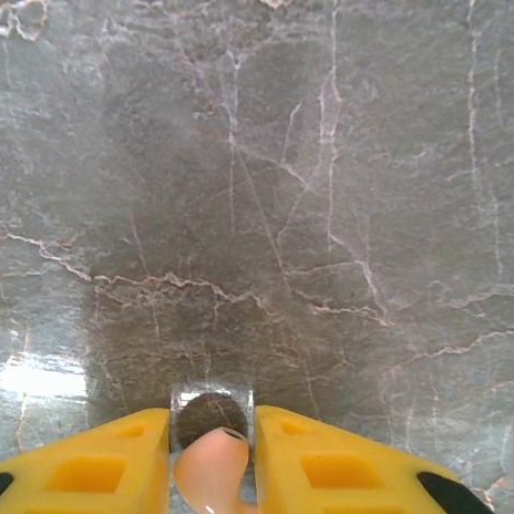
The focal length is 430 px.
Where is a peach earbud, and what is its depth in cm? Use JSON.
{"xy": [209, 468], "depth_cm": 8.3}
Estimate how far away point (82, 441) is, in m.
0.073
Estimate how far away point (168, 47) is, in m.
0.069
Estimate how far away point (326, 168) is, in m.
0.075
